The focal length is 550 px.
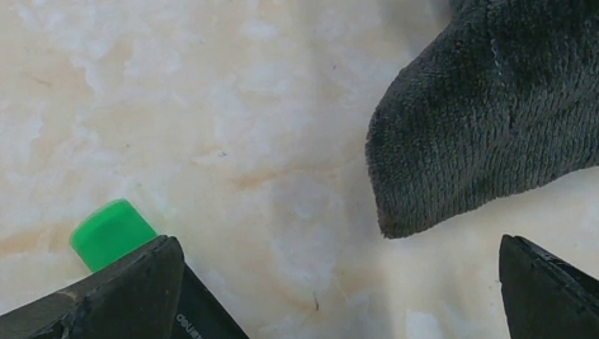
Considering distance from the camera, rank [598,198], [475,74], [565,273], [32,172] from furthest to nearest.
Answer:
[32,172] → [598,198] → [475,74] → [565,273]

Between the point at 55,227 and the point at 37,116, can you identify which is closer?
the point at 55,227

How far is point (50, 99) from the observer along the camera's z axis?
0.26m

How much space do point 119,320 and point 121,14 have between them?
213 mm

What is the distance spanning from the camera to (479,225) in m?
0.21

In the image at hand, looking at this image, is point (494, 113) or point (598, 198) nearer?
point (494, 113)

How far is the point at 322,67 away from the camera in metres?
0.26

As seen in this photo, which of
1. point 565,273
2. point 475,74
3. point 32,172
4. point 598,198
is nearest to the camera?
point 565,273

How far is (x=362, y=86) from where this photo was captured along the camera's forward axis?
0.829 ft

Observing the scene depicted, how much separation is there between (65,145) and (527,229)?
19.8 centimetres

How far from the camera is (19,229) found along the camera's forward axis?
0.744ft

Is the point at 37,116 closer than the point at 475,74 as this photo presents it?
No

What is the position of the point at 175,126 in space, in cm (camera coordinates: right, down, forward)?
(-5.4, -1.9, 24.8)

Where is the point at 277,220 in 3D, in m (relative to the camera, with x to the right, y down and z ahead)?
(-0.008, 0.020, 0.221)

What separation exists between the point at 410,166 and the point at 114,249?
4.51 inches

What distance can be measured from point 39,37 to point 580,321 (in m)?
0.27

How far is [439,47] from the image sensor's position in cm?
15.1

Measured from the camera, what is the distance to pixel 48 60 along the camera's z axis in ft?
0.89

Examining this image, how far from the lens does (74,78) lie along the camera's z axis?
265mm

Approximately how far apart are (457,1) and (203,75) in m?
0.12

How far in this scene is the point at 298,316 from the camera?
0.20 meters

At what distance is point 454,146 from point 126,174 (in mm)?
145

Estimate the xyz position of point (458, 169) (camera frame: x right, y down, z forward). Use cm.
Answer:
(4.6, 0.0, 15.5)
